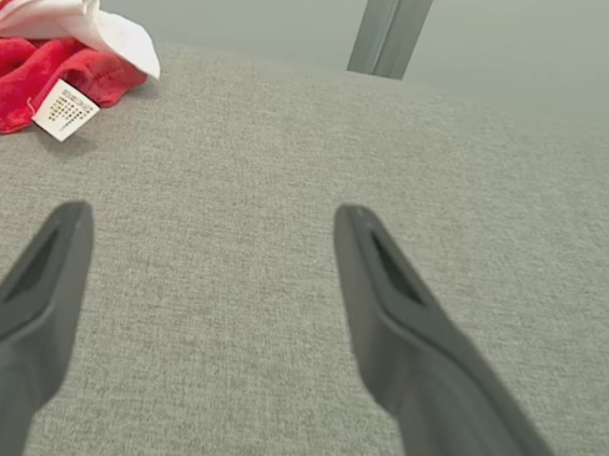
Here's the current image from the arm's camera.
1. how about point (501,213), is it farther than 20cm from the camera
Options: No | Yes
Yes
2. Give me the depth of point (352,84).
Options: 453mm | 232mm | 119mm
453mm
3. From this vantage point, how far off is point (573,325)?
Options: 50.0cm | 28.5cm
28.5cm
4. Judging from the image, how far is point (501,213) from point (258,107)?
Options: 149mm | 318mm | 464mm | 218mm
149mm
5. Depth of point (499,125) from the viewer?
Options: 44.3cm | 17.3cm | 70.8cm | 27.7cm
44.3cm
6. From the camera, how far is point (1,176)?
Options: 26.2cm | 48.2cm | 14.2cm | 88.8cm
26.2cm
